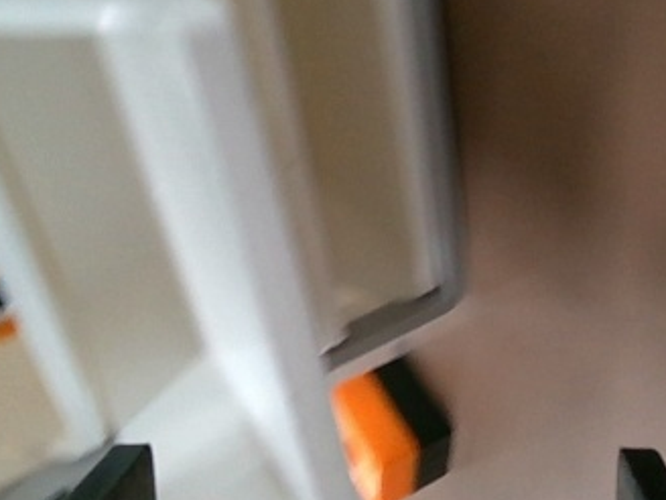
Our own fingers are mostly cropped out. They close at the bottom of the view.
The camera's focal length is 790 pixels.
In the direction the fingers point, how far is the orange box near column 390, row 435 ahead of the jaws? A rough figure will do.
=> 39 cm
